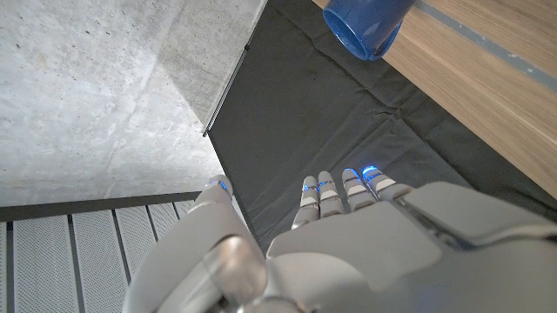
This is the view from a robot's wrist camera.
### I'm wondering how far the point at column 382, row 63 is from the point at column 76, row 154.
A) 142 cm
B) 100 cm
A

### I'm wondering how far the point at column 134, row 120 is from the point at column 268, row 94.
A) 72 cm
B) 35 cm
A

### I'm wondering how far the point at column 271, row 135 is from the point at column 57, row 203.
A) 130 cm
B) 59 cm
A

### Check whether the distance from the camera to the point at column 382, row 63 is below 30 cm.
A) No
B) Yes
A

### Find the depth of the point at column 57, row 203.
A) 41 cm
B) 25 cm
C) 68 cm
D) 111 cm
D

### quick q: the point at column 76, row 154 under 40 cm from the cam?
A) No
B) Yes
A

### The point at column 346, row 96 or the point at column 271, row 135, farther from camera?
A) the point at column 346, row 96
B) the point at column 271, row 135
B

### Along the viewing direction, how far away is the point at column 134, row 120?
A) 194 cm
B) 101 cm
B

